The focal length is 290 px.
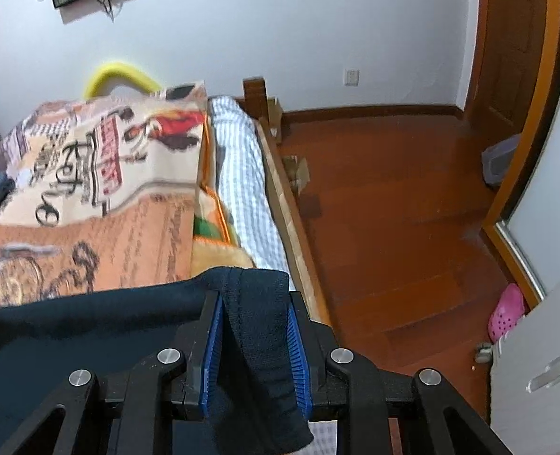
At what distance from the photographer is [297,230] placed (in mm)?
547

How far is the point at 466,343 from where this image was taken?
0.713m

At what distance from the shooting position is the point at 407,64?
56.50 inches

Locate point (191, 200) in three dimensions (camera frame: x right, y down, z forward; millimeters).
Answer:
(-117, -36, 375)

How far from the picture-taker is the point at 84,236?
0.324m

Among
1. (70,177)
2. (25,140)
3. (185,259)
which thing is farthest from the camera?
(25,140)

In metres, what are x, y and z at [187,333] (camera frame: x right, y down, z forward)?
(-0.028, 0.033, 0.084)

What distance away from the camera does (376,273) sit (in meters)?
0.921

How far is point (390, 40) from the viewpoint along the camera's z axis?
1312 millimetres

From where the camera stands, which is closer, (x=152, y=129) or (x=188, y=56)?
(x=152, y=129)

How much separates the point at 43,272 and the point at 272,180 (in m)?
0.472

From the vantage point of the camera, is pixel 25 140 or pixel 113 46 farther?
pixel 113 46

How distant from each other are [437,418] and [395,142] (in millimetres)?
1598

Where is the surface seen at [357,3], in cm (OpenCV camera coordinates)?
(42.9, -113.6, 113.4)

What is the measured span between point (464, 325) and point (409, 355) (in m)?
0.225

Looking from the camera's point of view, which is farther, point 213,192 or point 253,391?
point 213,192

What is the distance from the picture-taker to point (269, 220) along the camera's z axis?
0.500 m

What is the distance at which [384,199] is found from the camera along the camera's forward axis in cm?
115.4

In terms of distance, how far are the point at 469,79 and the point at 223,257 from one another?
201.0cm

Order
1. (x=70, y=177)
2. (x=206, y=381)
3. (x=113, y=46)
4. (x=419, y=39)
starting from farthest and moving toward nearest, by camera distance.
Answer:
(x=419, y=39) > (x=113, y=46) > (x=70, y=177) > (x=206, y=381)

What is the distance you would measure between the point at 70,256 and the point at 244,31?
4.311 ft

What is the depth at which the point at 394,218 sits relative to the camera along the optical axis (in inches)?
42.61

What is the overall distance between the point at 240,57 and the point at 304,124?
53.0cm
